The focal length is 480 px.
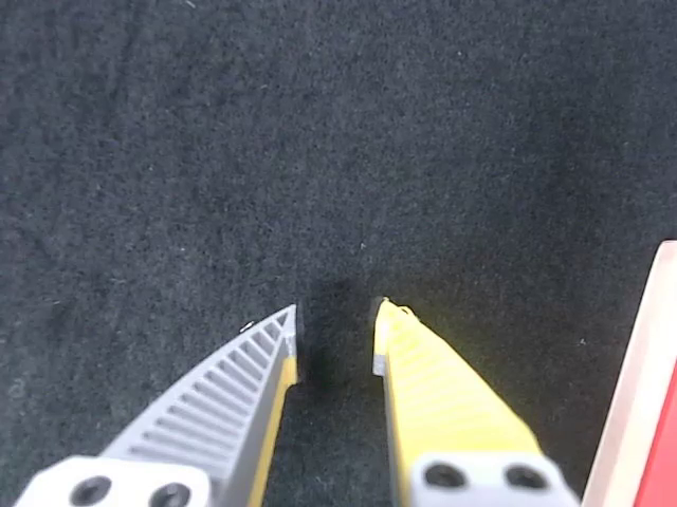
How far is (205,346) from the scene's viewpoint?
0.453ft

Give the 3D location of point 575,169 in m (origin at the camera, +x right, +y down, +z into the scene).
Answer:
(0.078, -0.024, 0.151)

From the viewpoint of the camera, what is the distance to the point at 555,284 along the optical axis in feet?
0.49

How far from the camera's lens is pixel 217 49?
138mm

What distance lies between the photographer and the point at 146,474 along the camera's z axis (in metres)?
0.07

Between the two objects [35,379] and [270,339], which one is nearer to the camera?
[270,339]

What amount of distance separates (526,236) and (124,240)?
119 millimetres

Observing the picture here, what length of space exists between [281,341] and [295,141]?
6.1cm

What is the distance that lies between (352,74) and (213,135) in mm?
45

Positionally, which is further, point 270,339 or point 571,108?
point 571,108

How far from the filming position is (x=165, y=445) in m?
0.08

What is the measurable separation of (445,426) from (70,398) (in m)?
0.10

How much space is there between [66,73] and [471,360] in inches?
5.65

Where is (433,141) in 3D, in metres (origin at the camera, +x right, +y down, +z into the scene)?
(0.032, -0.032, 0.146)

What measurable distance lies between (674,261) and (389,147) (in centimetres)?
9.4

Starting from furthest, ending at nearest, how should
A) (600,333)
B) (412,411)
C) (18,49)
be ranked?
1. (600,333)
2. (18,49)
3. (412,411)

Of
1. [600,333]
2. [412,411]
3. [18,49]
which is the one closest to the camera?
[412,411]

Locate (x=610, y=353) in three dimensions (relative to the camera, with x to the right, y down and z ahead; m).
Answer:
(0.090, 0.034, 0.153)

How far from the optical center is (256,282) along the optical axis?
140mm

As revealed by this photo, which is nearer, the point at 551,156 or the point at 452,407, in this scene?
the point at 452,407

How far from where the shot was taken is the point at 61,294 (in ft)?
0.44

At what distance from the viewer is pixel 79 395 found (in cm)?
13.4

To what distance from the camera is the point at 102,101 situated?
134 mm
